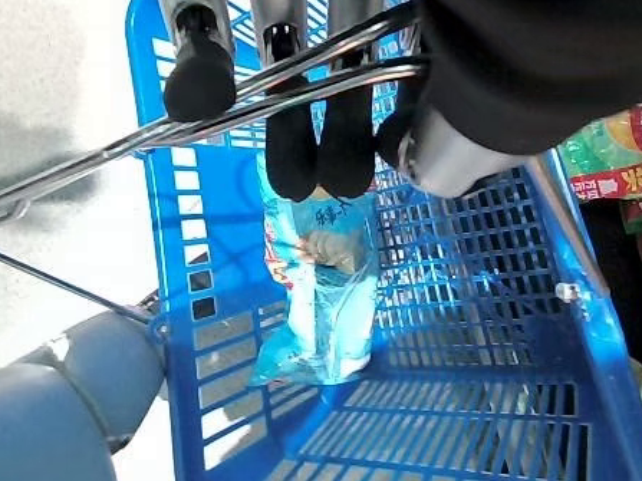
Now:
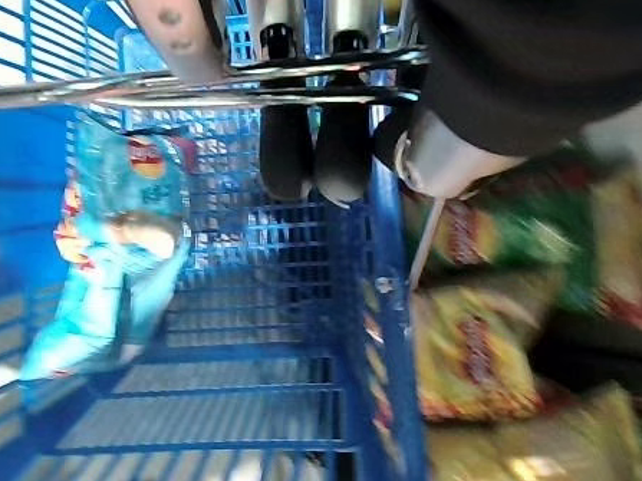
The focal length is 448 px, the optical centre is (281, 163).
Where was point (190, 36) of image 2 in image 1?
moved
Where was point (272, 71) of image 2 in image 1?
moved
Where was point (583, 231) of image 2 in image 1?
out of view
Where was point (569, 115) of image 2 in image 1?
on the gripper
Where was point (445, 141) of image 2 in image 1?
on the gripper
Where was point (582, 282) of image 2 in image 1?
out of view
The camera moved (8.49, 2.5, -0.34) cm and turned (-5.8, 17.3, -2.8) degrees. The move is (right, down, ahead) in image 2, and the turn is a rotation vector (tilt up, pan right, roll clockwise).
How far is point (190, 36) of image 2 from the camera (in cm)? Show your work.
Match in image 1: it moved, so can't triangulate
Depth: about 9.1 cm
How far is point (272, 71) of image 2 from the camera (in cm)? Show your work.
Match in image 1: it moved, so can't triangulate
Depth: about 11.5 cm
